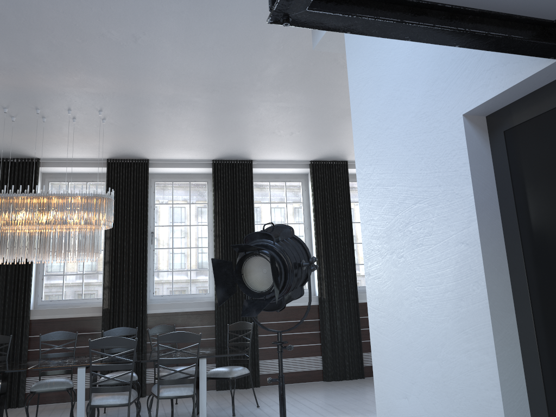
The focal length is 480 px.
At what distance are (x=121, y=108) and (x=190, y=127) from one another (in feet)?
3.05

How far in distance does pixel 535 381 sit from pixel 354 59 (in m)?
1.94

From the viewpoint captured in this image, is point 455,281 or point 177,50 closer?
point 455,281

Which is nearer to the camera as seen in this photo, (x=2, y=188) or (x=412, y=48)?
(x=412, y=48)

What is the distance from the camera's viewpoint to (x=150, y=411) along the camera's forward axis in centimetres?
465

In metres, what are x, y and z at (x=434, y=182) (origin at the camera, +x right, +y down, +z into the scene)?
(0.69, -0.03, 2.12)

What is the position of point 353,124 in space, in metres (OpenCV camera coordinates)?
(0.46, -0.39, 2.90)

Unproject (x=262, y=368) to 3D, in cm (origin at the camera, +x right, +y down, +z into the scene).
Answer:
(-22, 256, 686)

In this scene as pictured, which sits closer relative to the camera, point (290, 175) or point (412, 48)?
point (412, 48)

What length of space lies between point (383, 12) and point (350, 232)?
6.36 m

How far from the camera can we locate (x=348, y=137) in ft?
21.6

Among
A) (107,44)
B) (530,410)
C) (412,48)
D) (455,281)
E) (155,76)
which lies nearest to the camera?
(530,410)

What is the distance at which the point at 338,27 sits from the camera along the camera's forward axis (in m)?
1.27

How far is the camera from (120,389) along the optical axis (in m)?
4.19

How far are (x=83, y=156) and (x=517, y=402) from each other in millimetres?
6396

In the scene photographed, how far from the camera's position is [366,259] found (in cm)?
270

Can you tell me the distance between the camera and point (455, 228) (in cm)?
197

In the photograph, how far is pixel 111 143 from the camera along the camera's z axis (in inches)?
251

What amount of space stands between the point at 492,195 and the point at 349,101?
142 inches

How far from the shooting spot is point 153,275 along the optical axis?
283 inches

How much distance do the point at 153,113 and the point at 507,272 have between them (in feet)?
14.5

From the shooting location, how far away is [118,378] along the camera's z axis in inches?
209

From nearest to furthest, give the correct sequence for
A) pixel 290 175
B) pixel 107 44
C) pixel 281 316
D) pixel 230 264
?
1. pixel 230 264
2. pixel 107 44
3. pixel 281 316
4. pixel 290 175
